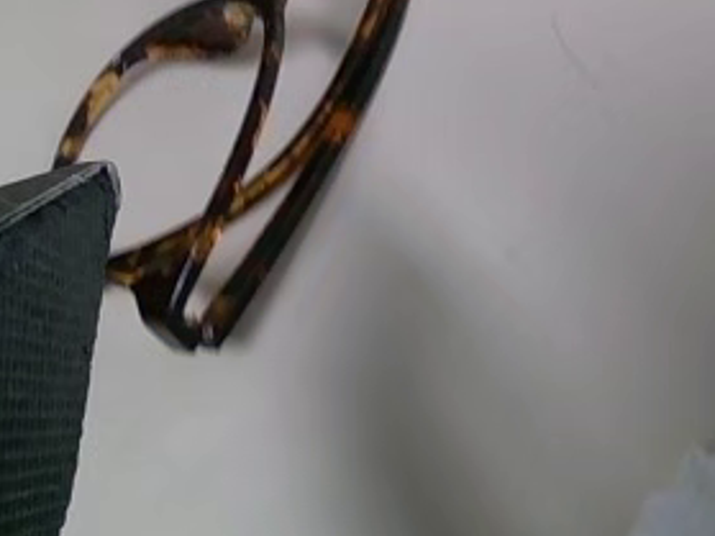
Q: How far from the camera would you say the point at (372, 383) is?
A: The point at (372, 383) lies at roughly 6.4 in from the camera.
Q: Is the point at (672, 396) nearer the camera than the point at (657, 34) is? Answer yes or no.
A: yes
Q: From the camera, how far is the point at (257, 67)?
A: In camera coordinates, the point at (257, 67) has a depth of 7.4 in.
